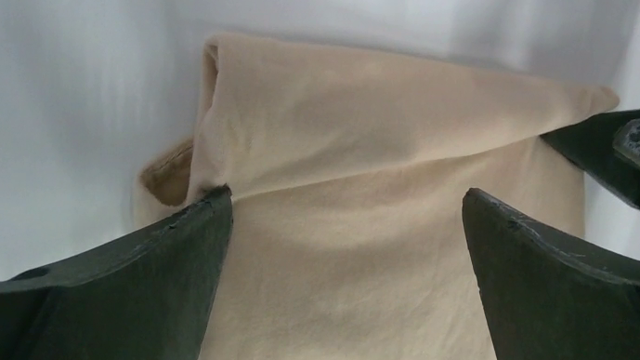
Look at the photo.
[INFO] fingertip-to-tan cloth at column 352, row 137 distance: 25 mm.
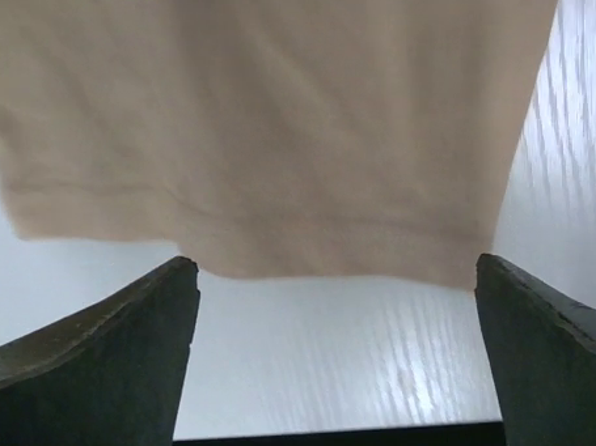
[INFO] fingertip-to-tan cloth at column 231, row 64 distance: 75 mm.
